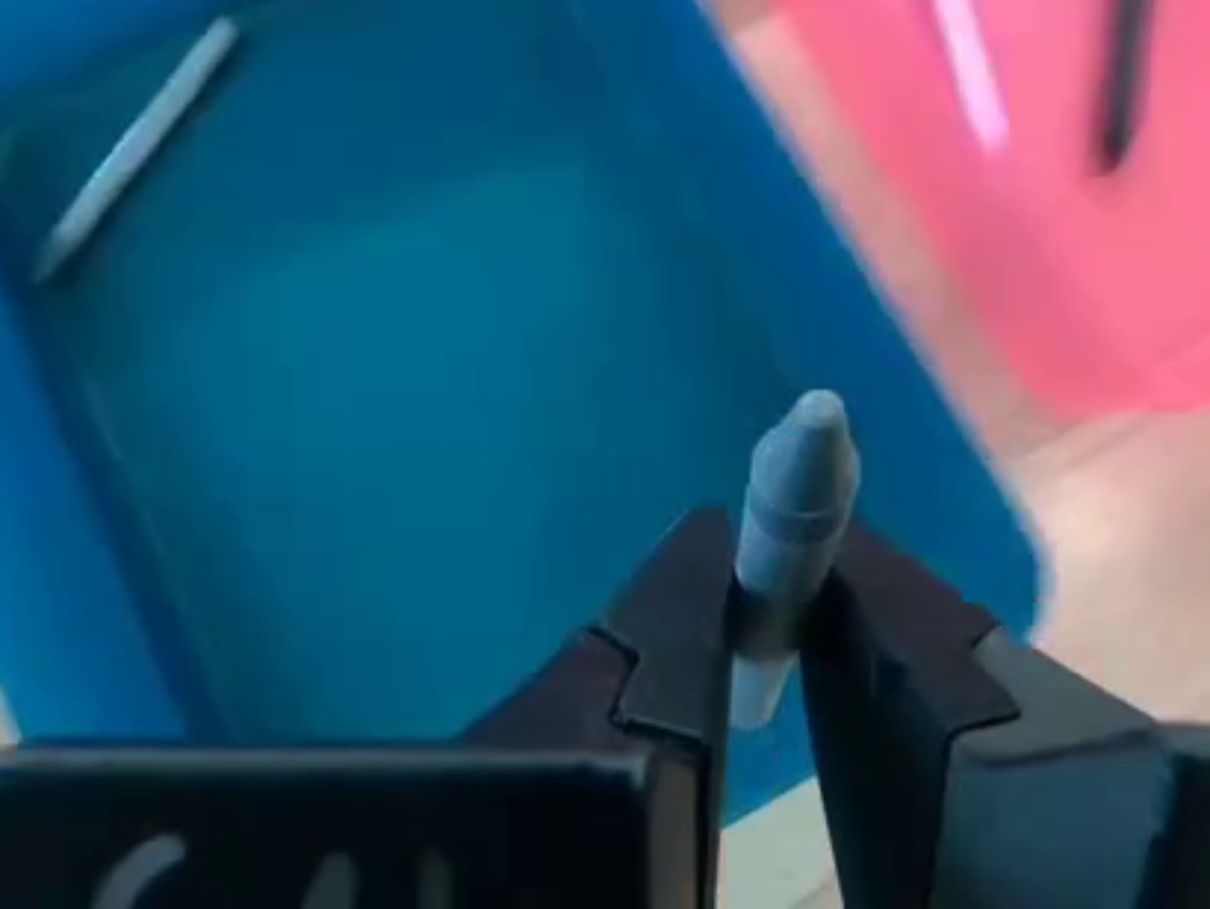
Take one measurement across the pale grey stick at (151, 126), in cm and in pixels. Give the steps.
Actual size ≈ 8.9 cm
Edges: (36, 277), (232, 22)
Size in the image = √((232 − 36)² + (277 − 22)²) = 322 px
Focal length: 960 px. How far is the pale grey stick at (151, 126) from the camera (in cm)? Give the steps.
Depth = focal length × actual size / size in the image = 960 × 8.9 / 322 = 26.5 cm
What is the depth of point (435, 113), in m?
0.275
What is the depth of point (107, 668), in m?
0.211
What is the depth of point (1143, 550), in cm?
25.6
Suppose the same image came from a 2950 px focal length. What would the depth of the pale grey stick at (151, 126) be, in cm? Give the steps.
Depth = focal length × actual size / size in the image = 2950 × 8.9 / 322 = 81.5 cm
